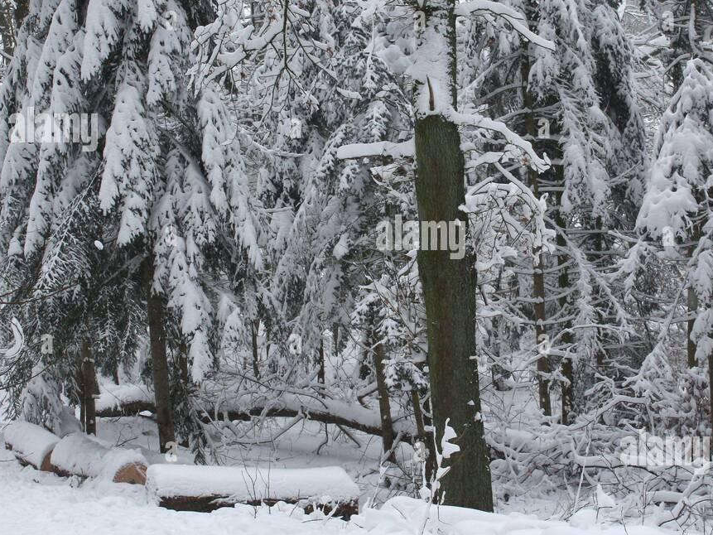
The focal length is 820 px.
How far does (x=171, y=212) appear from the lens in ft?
42.9

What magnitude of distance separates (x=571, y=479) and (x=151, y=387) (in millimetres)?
8910

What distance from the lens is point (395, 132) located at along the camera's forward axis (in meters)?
13.7

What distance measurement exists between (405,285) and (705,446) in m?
6.32

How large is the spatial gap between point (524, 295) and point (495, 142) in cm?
482

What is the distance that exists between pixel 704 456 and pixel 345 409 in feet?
25.4

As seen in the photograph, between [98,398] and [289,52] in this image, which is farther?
[98,398]

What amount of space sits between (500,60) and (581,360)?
5939 mm

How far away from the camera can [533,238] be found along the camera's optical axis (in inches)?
321

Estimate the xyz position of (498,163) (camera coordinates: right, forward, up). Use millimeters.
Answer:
(1461, 8368, 1072)

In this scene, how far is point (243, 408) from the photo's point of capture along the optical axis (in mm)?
17650

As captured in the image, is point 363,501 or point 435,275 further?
point 363,501

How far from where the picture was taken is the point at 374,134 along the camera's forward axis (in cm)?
1309

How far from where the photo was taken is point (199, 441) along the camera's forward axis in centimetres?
1461

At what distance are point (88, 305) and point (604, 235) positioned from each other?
10066 millimetres

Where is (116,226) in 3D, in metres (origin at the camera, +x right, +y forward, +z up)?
(-3.77, 13.26, 0.64)

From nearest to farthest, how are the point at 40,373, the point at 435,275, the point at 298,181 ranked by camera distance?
the point at 435,275 → the point at 40,373 → the point at 298,181

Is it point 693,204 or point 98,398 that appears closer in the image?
point 693,204

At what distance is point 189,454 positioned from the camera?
1432 cm

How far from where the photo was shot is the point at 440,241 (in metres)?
7.65

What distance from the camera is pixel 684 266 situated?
14.6m

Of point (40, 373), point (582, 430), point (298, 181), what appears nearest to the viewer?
point (40, 373)

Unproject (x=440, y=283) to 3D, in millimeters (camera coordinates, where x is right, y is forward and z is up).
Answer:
(794, 7714, -153)
